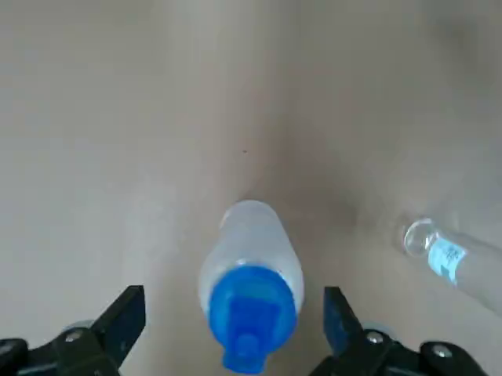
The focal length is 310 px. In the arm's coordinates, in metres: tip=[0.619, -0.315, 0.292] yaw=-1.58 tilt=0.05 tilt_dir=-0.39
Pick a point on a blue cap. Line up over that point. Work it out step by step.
Blue cap: at (251, 314)
Spot straight below the gripper: (237, 279)
Error right in the picture: about 0.007 m
Error up in the picture: about -0.011 m
Picture right, in the arm's axes = (cos(yaw), sin(yaw)) = (cos(-1.58), sin(-1.58)) = (-0.009, -1.000)
Picture up, in the arm's axes = (-sin(yaw), cos(yaw)) = (1.000, -0.009)
Move = error right * picture right + error up * picture up = 0.007 * (-0.009, -1.000) + (-0.011) * (1.000, -0.009) = (-0.011, -0.007) m
Target = tip + move = (0.619, -0.315) + (-0.011, -0.007) = (0.608, -0.322) m
Length of the move = sqrt((-0.011)^2 + (-0.007)^2) = 0.013 m
Lined up to begin with (within 0.02 m)? 0.013 < 0.02, so yes
